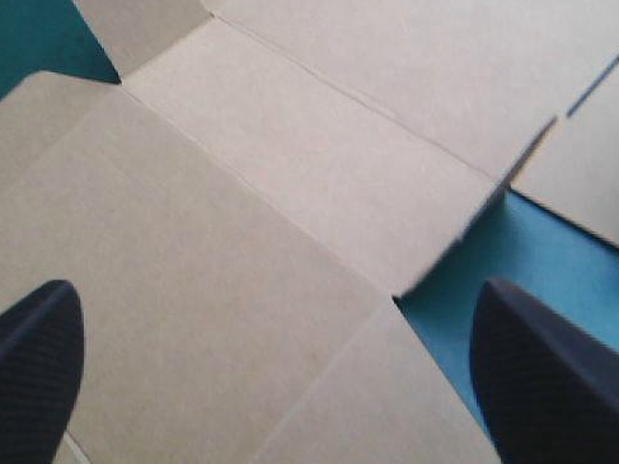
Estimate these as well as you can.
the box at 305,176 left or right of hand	right
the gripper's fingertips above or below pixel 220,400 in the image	above
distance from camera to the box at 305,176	408 mm
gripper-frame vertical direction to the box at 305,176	down
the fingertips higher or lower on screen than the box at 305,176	lower
